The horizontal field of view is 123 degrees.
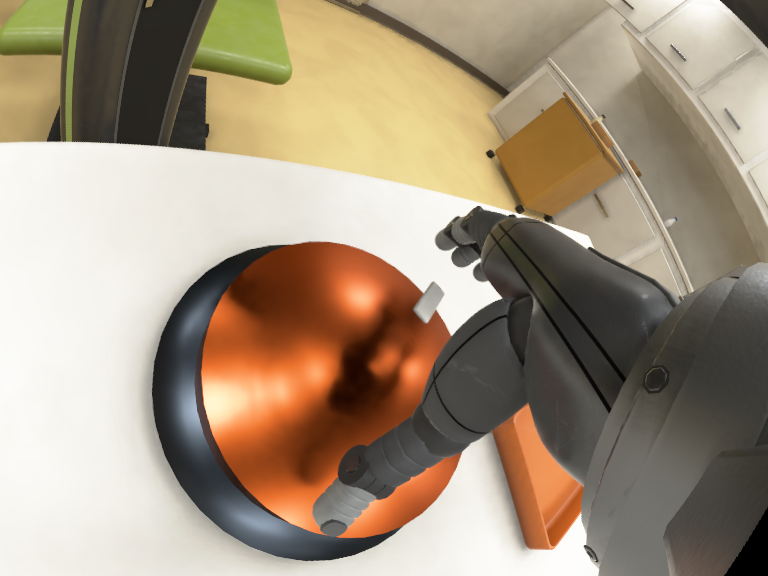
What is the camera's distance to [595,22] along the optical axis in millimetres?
3012

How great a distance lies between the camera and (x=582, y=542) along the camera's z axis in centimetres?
28.0

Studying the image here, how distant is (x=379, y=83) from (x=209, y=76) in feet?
4.003

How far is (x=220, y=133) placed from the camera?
3.838ft

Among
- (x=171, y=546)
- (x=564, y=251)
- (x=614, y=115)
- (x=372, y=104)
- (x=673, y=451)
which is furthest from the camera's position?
(x=614, y=115)

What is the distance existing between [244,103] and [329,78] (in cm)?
68.9

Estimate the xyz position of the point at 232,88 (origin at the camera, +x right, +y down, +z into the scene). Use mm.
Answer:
(-662, -871, 1302)

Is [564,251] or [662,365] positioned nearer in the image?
[662,365]

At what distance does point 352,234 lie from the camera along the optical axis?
10.47 inches

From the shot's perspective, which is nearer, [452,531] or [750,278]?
[750,278]

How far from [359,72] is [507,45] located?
8.410ft

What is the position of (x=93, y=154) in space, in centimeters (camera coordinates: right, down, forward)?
(-18.0, -8.3, 16.0)

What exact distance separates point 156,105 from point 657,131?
166.26 inches

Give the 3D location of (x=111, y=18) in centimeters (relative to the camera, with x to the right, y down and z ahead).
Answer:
(-29.5, -29.2, 22.7)

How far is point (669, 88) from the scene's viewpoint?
217.4 cm

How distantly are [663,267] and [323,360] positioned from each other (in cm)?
290.8

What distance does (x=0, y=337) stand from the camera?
0.097 m

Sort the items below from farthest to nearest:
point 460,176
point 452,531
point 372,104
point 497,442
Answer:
point 460,176, point 372,104, point 497,442, point 452,531

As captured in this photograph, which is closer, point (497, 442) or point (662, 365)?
point (662, 365)

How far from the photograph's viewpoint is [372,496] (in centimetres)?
9.7

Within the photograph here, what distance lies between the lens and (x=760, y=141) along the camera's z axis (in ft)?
4.668

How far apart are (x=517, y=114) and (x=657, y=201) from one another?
1.730 m

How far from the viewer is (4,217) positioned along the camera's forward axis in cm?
11.2
